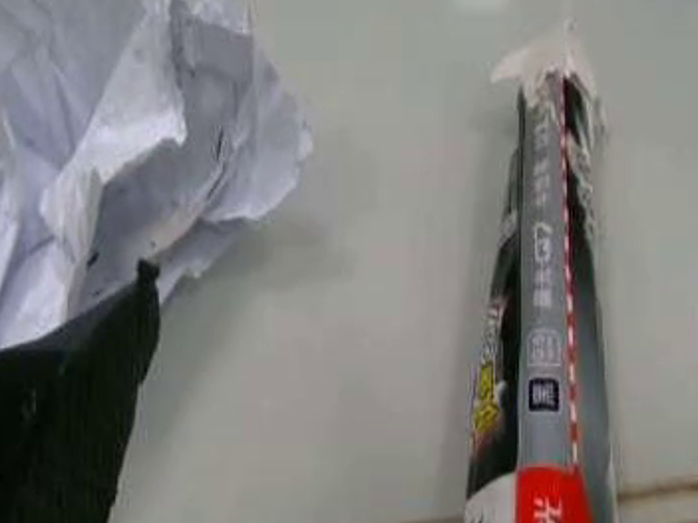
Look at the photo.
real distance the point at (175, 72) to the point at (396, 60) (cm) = 12
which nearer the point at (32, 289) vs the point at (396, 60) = point at (32, 289)
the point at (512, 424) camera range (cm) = 14
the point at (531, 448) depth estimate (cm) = 14
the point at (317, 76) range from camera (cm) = 28
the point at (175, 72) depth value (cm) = 19
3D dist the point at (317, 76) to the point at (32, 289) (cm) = 14
